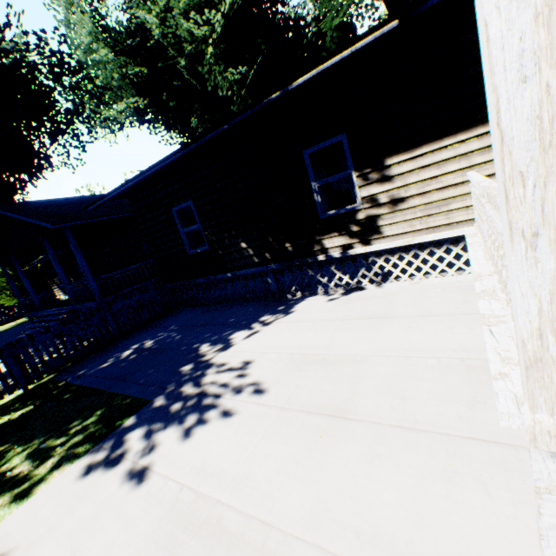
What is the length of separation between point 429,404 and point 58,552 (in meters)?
3.89

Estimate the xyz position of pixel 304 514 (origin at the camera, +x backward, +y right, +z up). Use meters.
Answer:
(-2.28, 0.22, -1.94)

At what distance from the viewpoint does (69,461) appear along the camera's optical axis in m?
3.85

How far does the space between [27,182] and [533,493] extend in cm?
2826

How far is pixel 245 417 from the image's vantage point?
12.0 ft

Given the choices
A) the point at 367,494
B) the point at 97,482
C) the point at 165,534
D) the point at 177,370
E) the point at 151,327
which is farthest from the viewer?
the point at 151,327

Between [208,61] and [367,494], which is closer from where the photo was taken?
[367,494]

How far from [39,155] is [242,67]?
19230 millimetres

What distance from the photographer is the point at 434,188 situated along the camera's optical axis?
5383 mm

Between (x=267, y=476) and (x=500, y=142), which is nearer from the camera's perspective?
(x=500, y=142)

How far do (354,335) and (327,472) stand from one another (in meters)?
2.56

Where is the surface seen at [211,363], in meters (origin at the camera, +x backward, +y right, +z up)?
(-5.47, -1.31, -1.68)

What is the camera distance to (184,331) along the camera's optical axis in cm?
798

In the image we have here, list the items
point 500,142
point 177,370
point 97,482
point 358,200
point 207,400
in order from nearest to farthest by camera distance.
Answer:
1. point 500,142
2. point 97,482
3. point 207,400
4. point 177,370
5. point 358,200

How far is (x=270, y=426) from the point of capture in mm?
3346

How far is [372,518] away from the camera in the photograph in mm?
2113

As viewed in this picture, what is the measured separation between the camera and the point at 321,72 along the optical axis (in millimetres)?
4629

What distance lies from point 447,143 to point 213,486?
20.7ft

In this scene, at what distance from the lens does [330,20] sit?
1049 inches

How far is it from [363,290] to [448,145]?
11.2 ft

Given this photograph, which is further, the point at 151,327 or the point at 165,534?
the point at 151,327

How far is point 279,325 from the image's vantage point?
6309 mm

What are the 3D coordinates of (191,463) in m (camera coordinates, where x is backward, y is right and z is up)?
(-3.17, -0.98, -2.11)
